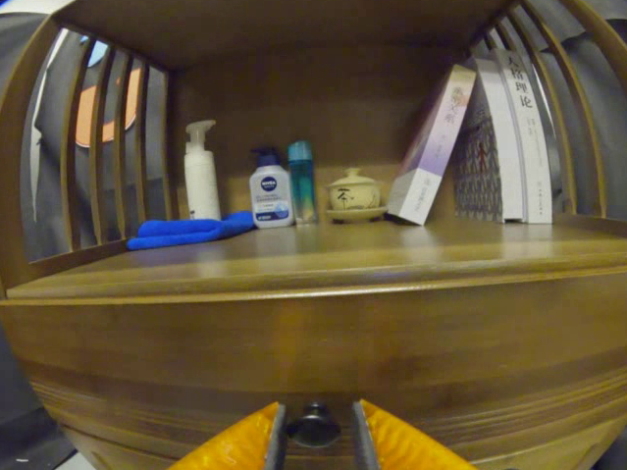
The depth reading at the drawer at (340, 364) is one hundred twenty-five millimetres.
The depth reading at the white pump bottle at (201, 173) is four hundred twenty-one millimetres.
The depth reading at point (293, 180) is four hundred fifty-five millimetres.
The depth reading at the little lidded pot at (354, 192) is four hundred one millimetres.
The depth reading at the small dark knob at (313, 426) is one hundred fourteen millimetres.
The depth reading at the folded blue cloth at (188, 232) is three hundred fifty-eight millimetres.
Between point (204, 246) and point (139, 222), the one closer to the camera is point (204, 246).
